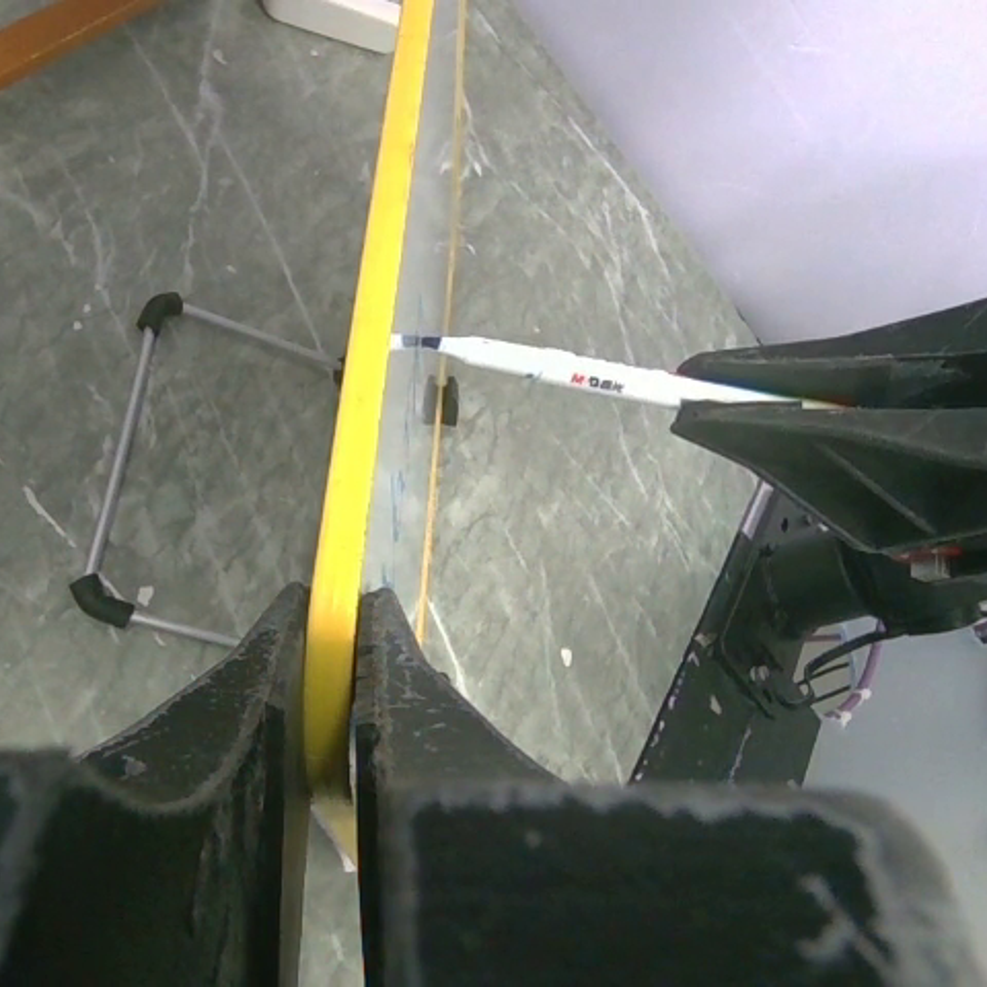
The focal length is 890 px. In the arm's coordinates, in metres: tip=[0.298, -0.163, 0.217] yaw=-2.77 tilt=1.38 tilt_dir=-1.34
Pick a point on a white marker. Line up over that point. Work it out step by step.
White marker: at (543, 364)
Where the gripper would land: (13, 765)
Offset right in the image ≈ 0.079 m
Offset up in the image ≈ 0.093 m
Image right, in the arm's axes = (cos(yaw), sin(yaw)) = (cos(-2.77), sin(-2.77)) = (-0.932, -0.363)
Image up, in the arm's axes = (-sin(yaw), cos(yaw)) = (0.363, -0.932)
Move = offset right * image right + offset up * image up = 0.079 * (-0.932, -0.363) + 0.093 * (0.363, -0.932) = (-0.040, -0.115) m
Goal = tip + move = (0.298, -0.163) + (-0.040, -0.115) = (0.258, -0.278) m
Length of the move = sqrt((-0.040)^2 + (-0.115)^2) = 0.122 m
Lined up before moving (within 0.02 m)? 0.122 >= 0.02, so no
